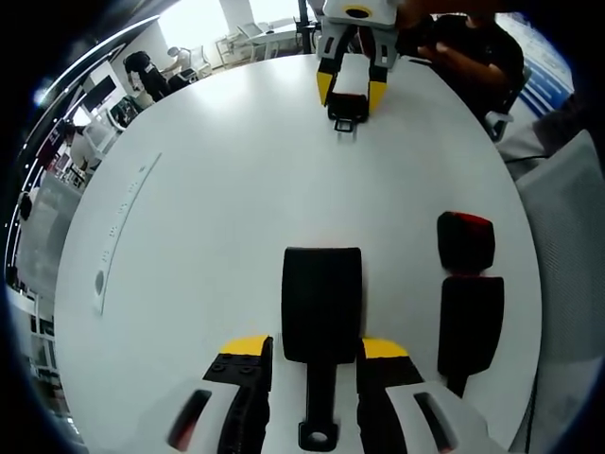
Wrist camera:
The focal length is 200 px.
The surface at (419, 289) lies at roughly 13.7 cm from the camera.
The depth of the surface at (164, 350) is 13.4 cm.
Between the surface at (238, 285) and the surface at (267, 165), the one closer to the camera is the surface at (238, 285).
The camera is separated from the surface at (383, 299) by 13.8 cm.
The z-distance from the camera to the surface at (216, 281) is 15.7 cm.
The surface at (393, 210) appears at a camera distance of 16.4 cm.
